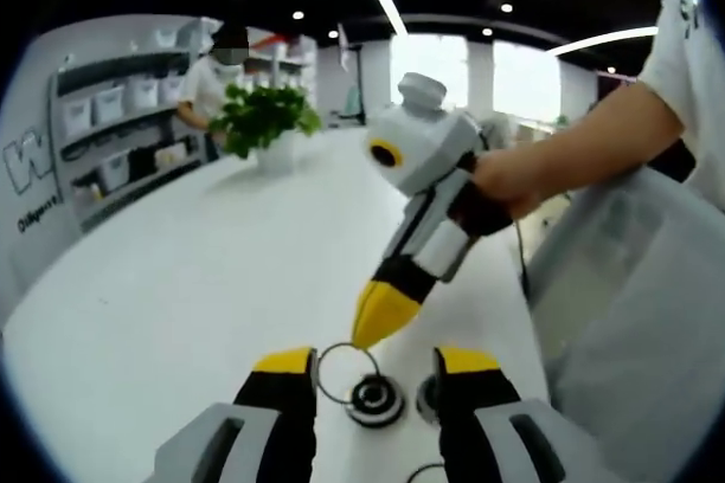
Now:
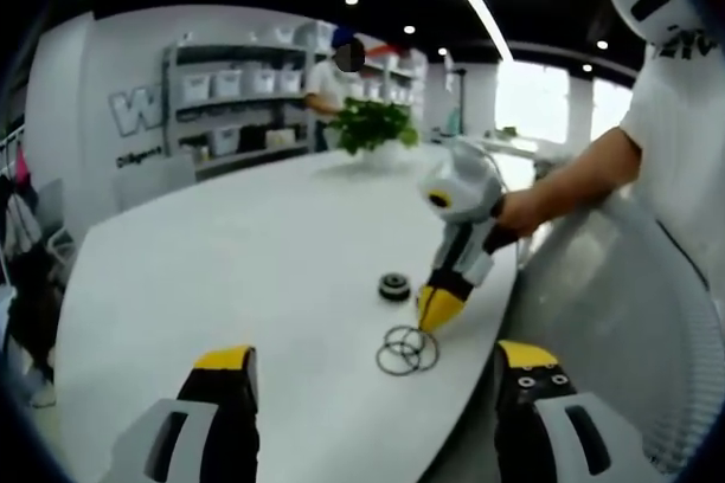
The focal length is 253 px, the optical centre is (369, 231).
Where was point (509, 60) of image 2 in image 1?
[404, 34]
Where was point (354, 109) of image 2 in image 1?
[240, 101]
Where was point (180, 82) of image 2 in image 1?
[62, 115]
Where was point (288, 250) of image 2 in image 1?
[177, 347]
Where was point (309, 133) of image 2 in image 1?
[200, 143]
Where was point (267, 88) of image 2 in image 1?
[150, 101]
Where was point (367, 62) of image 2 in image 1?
[253, 54]
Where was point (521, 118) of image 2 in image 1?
hidden
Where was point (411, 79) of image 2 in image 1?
[302, 67]
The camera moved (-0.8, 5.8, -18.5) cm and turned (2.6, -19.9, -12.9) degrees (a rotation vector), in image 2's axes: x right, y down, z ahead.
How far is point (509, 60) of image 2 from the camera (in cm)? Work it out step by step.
Match in image 1: (404, 34)
Lens distortion: too large to triangulate
Depth by eye ≈ 367.5 cm
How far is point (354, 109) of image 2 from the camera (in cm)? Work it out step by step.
Match in image 1: (240, 101)
Lens distortion: too large to triangulate
Depth by eye ≈ 93.7 cm
